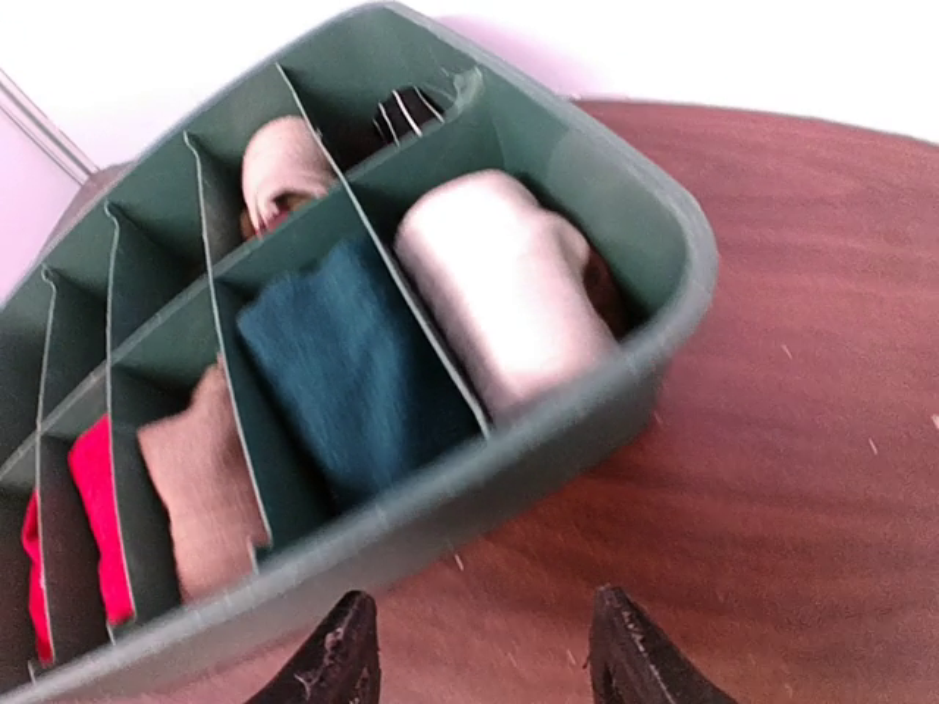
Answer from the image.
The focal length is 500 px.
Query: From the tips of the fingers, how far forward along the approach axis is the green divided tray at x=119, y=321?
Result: about 10.8 cm
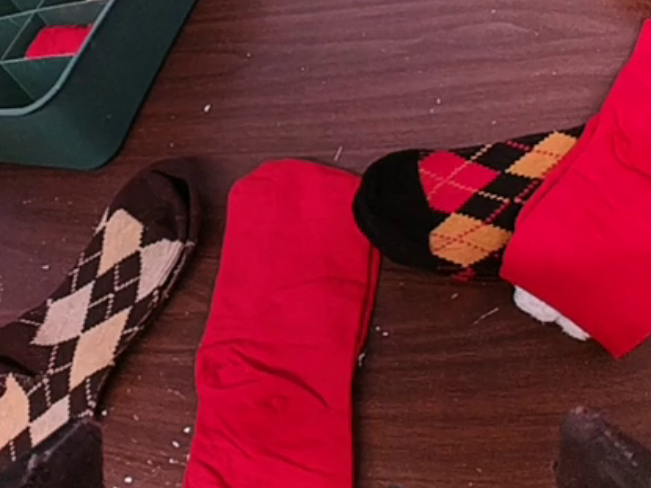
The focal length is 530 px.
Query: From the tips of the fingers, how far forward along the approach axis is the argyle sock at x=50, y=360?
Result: about 14.3 cm
